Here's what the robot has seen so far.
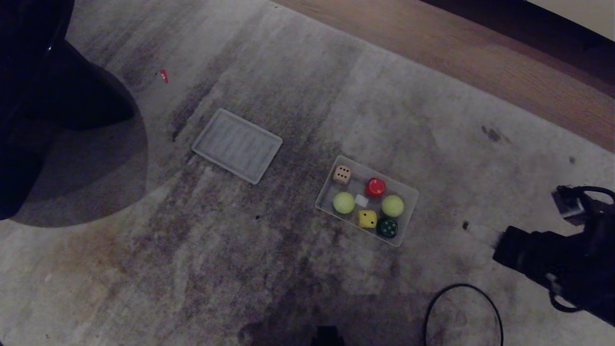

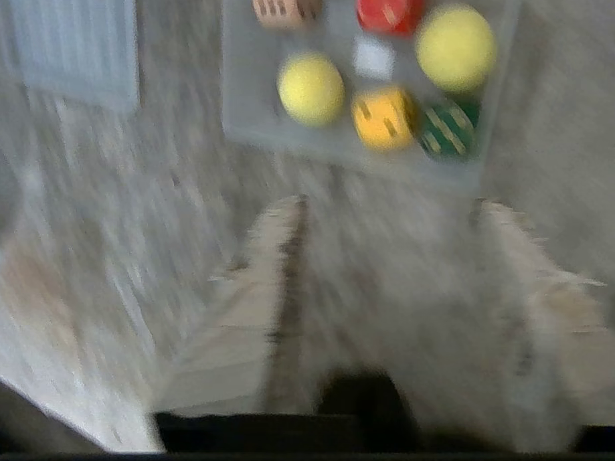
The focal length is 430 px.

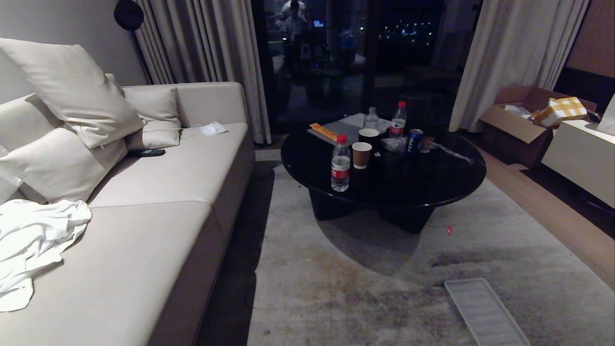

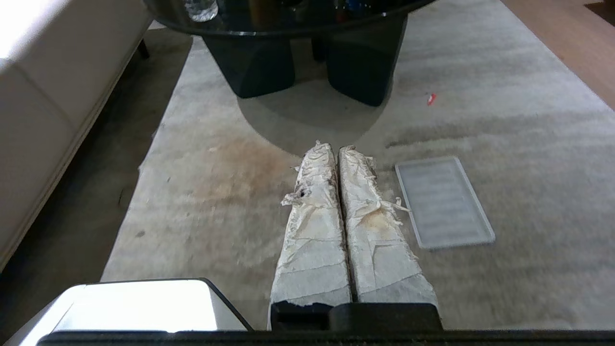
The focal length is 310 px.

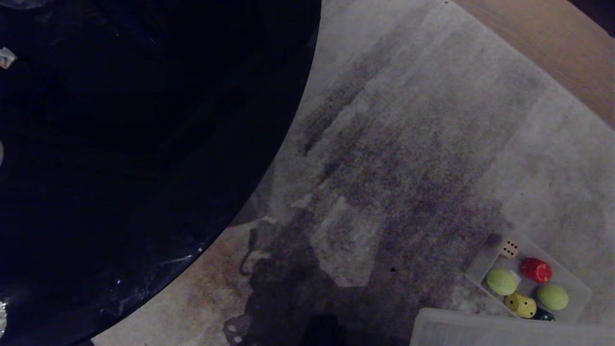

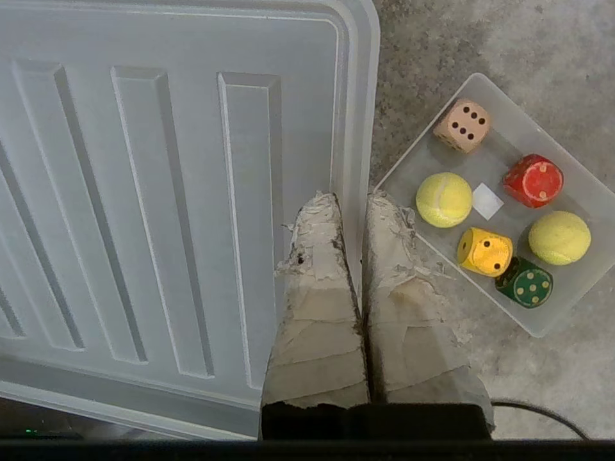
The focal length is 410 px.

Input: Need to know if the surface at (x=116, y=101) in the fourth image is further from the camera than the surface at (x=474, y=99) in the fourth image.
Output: yes
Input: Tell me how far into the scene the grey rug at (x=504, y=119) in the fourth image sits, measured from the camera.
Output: ~95.9 centimetres
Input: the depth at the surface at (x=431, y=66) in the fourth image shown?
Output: ~117.2 centimetres
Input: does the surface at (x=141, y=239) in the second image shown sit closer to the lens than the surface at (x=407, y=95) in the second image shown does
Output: no
